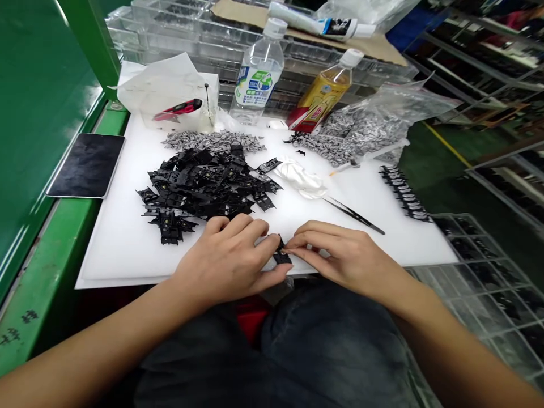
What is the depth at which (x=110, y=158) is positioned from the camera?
0.807 feet

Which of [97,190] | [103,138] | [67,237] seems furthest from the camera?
[103,138]

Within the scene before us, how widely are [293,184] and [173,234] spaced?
0.232 metres

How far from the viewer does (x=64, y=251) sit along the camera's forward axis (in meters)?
0.172

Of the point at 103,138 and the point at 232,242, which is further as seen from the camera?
the point at 103,138

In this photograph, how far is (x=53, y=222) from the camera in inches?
7.12

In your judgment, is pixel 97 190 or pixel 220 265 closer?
pixel 220 265

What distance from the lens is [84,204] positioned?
0.678 feet

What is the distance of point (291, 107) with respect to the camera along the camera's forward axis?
0.460 meters

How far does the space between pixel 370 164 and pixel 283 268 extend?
0.375m

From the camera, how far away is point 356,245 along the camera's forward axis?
0.670 feet

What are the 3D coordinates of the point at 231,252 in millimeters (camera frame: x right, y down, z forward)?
(-43, 69, 185)

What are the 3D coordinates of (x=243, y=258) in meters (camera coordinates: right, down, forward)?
(-0.029, 0.074, 0.183)

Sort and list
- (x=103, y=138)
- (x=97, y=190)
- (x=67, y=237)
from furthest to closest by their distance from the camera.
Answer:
(x=103, y=138) > (x=97, y=190) > (x=67, y=237)

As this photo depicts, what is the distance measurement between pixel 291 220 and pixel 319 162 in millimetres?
192

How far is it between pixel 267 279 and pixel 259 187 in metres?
0.174

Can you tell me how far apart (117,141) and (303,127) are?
393mm

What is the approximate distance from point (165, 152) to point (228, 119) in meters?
0.168

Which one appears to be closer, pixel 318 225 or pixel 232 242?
pixel 232 242

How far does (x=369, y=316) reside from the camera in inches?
13.02

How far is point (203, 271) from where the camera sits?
0.182 meters

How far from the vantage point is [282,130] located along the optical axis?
0.428 m

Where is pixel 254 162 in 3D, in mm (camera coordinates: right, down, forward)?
(-34, -103, 340)
